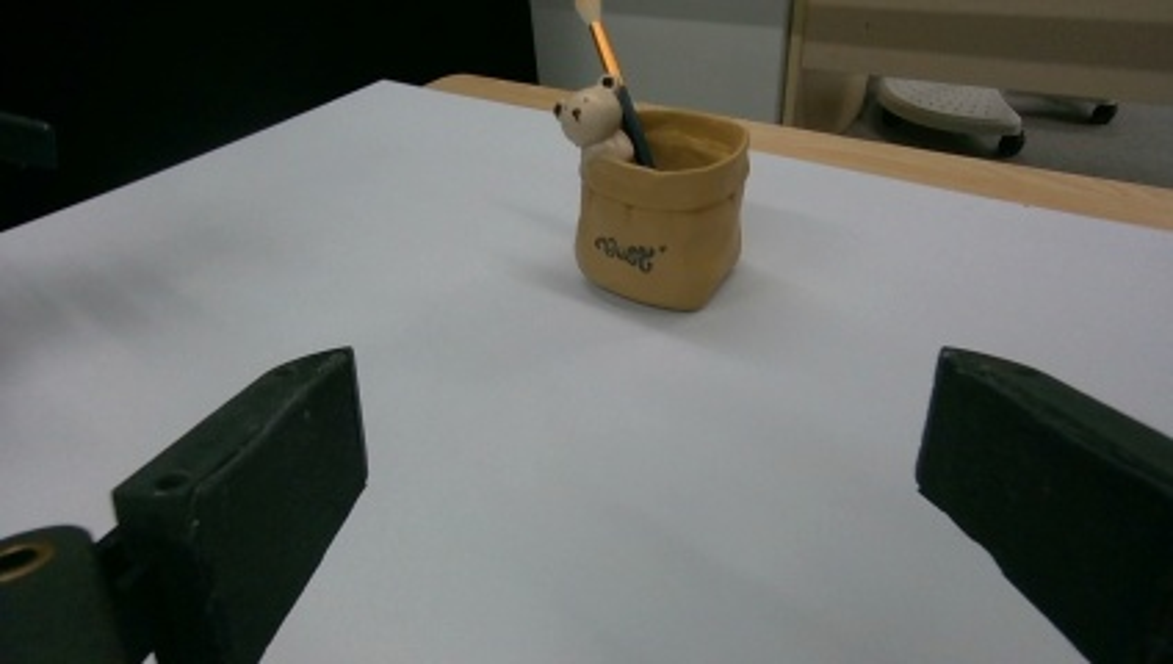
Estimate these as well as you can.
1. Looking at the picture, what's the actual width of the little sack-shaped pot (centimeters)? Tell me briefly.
Just about 7.3 centimetres.
